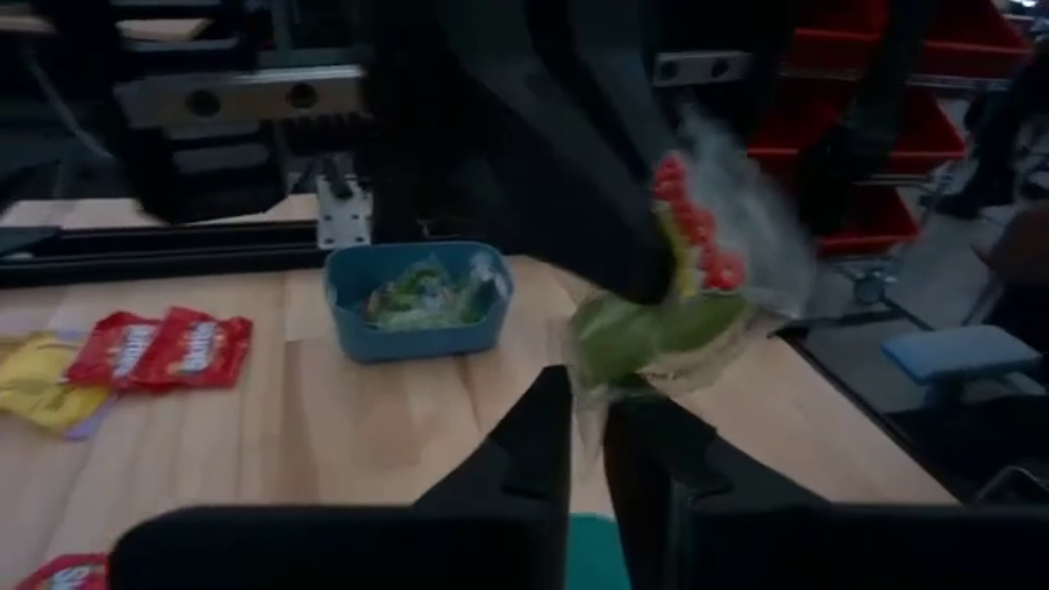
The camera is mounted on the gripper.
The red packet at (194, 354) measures 2.7 in across.
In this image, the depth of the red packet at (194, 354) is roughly 16.2 in.
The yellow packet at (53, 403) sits 13.9 in from the camera.
